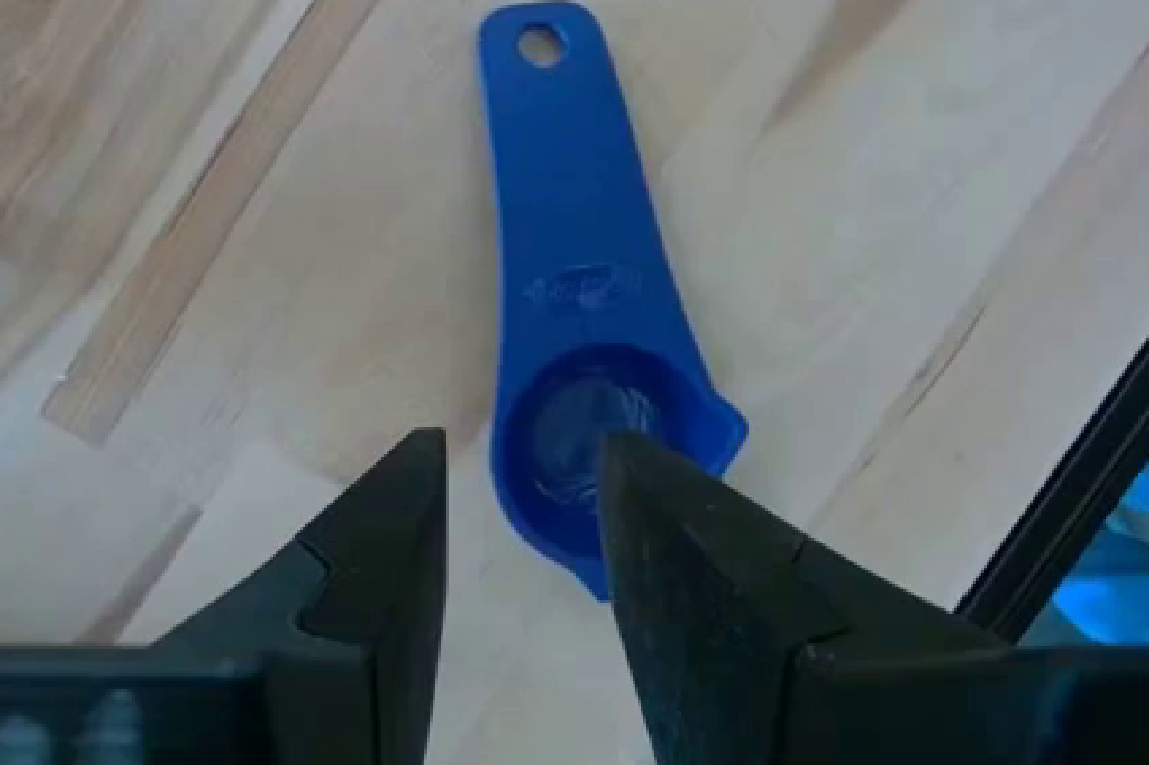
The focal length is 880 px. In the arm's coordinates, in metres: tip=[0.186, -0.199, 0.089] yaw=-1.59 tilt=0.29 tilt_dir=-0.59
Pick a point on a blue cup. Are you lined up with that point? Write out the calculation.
Blue cup: at (579, 285)
Spot straight below the gripper: (428, 353)
Offset right in the image ≈ 0.031 m
Offset up in the image ≈ 0.017 m
Image right, in the arm's axes = (cos(yaw), sin(yaw)) = (cos(-1.59), sin(-1.59)) = (-0.019, -1.000)
Image up, in the arm's axes = (-sin(yaw), cos(yaw)) = (1.000, -0.019)
Move = offset right × image right + offset up × image up = 0.031 × (-0.019, -1.000) + 0.017 × (1.000, -0.019) = (0.016, -0.031) m
New position = tip + move = (0.186, -0.199) + (0.016, -0.031) = (0.202, -0.230) m
Distance to move = √(0.016² + (-0.031)²) = 0.035 m
Lined up (within 0.02 m)? 0.035 ≥ 0.02, so no
